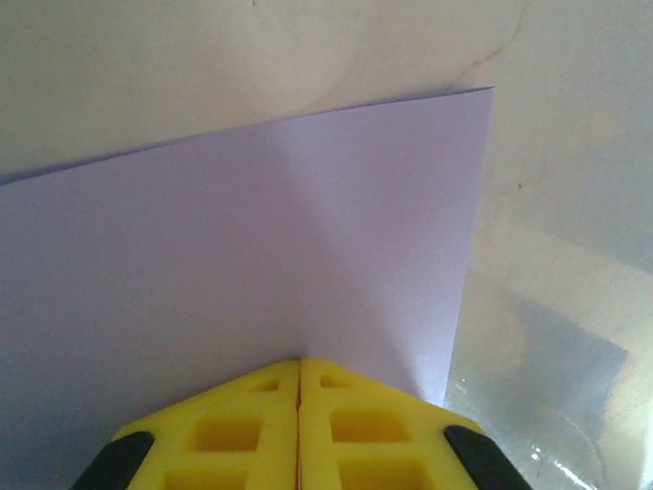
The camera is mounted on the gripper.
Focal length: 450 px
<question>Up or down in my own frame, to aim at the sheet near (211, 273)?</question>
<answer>up</answer>
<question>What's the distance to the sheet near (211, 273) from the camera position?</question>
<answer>~7.4 cm</answer>
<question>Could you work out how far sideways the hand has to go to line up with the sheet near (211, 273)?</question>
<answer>1.4 cm left</answer>
